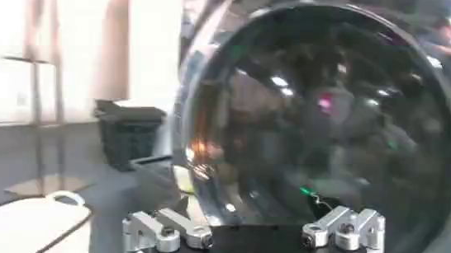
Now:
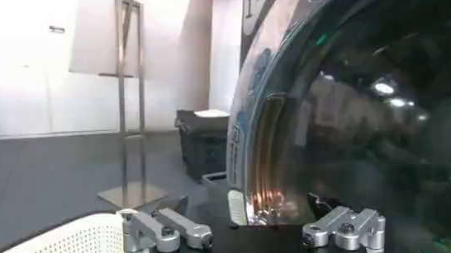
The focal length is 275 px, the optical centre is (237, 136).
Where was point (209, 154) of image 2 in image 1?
[131, 143]
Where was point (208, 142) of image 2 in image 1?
[130, 132]
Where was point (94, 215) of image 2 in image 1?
[21, 201]
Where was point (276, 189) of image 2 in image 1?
[208, 153]
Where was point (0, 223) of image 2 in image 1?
out of view
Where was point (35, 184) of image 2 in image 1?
out of view
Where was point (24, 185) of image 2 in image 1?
out of view
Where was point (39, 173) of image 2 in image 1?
out of view
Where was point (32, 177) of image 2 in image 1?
out of view
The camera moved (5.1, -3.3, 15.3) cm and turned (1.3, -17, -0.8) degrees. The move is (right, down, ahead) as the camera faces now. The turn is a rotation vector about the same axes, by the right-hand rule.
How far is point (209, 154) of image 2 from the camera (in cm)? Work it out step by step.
Match in image 1: (131, 143)
Lens distortion: small
Without the rotation = (131, 143) rotated by (-1.3, 17, 0.8) degrees = (217, 148)
Disparity in x = 217 - 209 = 8 px, too small to triangulate
Depth: about 178.1 cm
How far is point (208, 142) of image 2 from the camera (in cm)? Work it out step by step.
Match in image 1: (130, 132)
Lens distortion: small
Without the rotation = (130, 132) rotated by (-1.3, 17, 0.8) degrees = (217, 137)
Disparity in x = 217 - 208 = 9 px, too small to triangulate
Depth: about 174.8 cm
